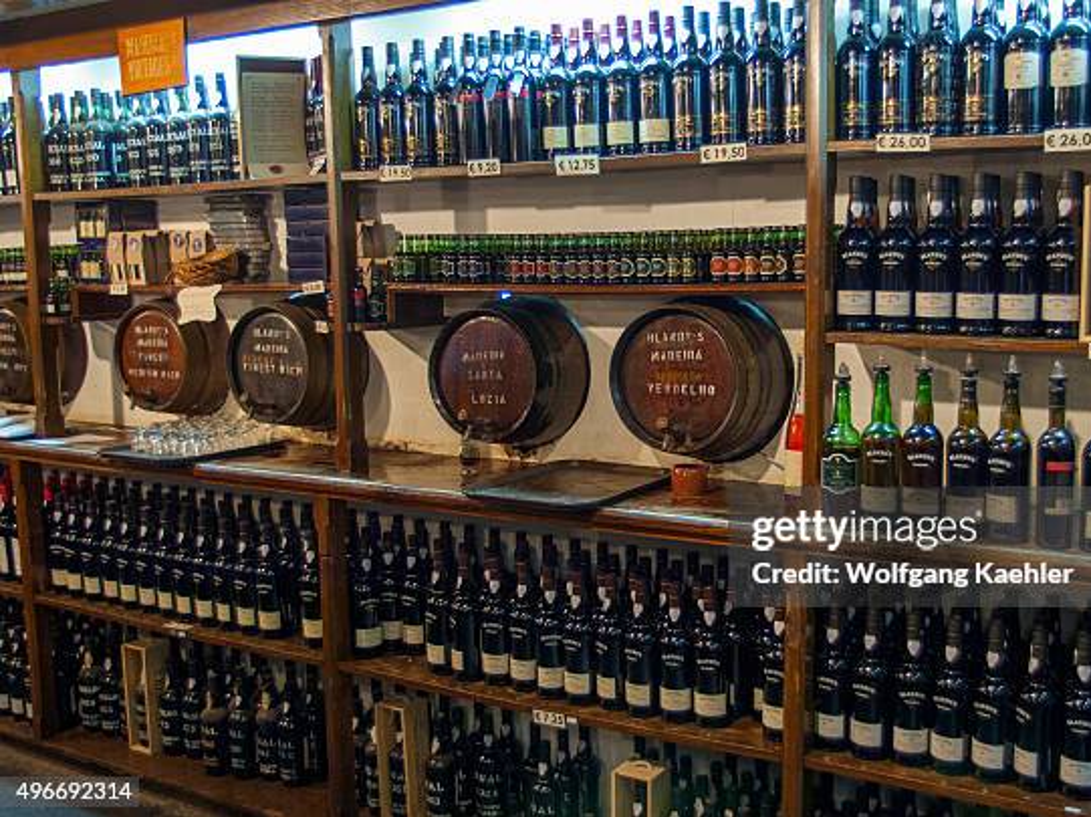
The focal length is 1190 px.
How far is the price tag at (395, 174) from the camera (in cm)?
324.2
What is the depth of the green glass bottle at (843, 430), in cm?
268.8
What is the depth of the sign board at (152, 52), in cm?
375.4
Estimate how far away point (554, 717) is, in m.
3.13
